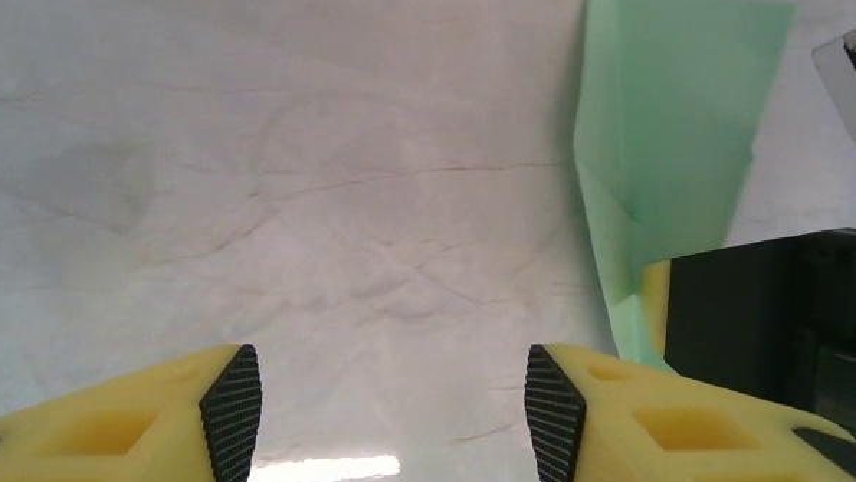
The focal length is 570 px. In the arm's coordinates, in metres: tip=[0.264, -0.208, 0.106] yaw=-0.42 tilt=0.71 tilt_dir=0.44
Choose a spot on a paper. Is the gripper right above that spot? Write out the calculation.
Paper: pixel (681, 65)
Going straight down, the gripper lands at: (245, 294)
Offset right in the picture ~ 0.204 m
Offset up in the picture ~ 0.090 m
Picture right, in the arm's axes = (cos(yaw), sin(yaw)) = (cos(-0.42), sin(-0.42)) = (0.913, -0.408)
Picture up, in the arm's axes = (-sin(yaw), cos(yaw)) = (0.408, 0.913)
Move = offset right * picture right + offset up * picture up = 0.204 * (0.913, -0.408) + 0.090 * (0.408, 0.913) = (0.223, -0.001) m
Target = tip + move = (0.264, -0.208) + (0.223, -0.001) = (0.487, -0.209) m
Distance to move = sqrt(0.223**2 + (-0.001)**2) = 0.223 m
Lined up (within 0.02 m)? 0.223 >= 0.02, so no
